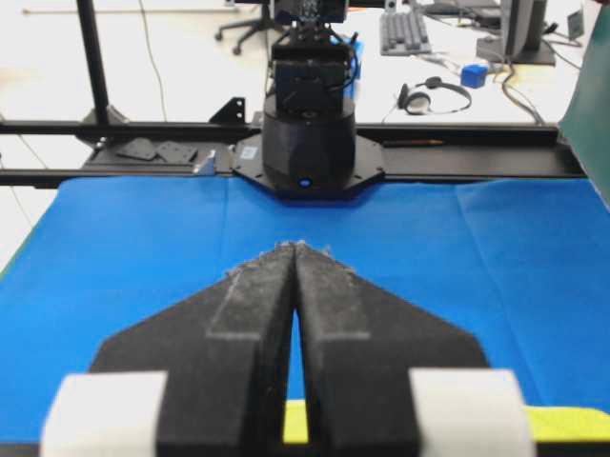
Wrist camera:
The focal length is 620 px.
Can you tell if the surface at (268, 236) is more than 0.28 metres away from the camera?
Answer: yes
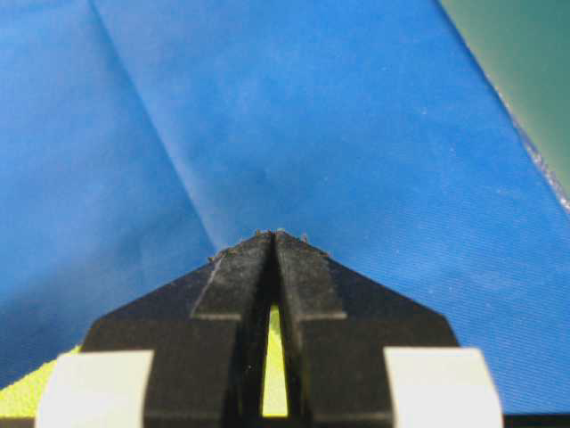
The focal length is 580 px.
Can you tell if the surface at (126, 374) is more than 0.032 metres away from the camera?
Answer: yes
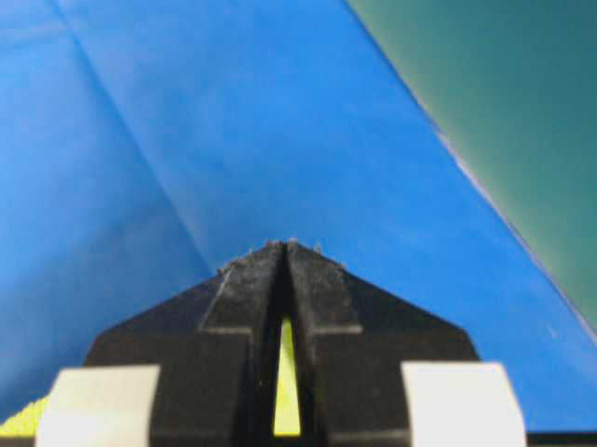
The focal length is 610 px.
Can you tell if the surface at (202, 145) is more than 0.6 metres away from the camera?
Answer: no
